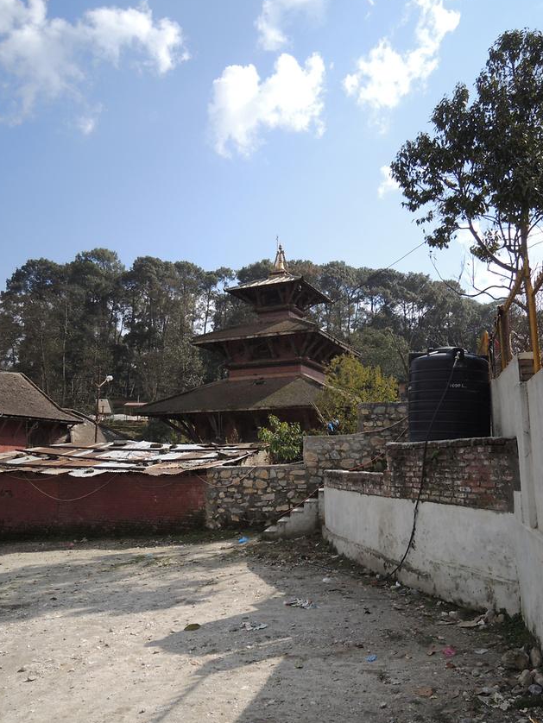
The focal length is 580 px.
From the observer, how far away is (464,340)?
194 feet

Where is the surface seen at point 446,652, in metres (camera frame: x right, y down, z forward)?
(1.53, 2.55, 5.09)

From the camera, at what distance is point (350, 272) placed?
234ft

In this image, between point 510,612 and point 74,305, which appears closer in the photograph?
point 510,612

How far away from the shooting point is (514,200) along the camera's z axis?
42.4 ft

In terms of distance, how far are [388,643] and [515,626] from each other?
115 cm

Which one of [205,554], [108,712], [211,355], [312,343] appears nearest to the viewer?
[108,712]

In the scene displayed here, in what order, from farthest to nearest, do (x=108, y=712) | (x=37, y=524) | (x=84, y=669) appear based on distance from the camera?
(x=37, y=524)
(x=84, y=669)
(x=108, y=712)

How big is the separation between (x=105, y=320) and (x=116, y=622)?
59.0 metres

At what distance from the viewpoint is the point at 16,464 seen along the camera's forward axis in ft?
47.2

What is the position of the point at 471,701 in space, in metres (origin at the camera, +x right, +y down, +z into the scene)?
(1.40, 2.38, 4.07)

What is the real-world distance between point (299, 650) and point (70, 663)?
2208mm

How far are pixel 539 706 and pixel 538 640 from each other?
739 millimetres

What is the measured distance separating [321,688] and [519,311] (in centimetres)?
445

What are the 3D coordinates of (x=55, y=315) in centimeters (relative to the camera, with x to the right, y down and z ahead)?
(-2178, -466, 5853)

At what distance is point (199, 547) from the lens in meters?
11.8

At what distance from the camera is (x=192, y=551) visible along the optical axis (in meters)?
11.4

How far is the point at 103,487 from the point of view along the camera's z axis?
13.9 m

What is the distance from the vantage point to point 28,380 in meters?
31.1

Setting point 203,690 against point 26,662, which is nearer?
point 203,690

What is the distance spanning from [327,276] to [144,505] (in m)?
58.4

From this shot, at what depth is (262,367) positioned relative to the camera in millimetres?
27560
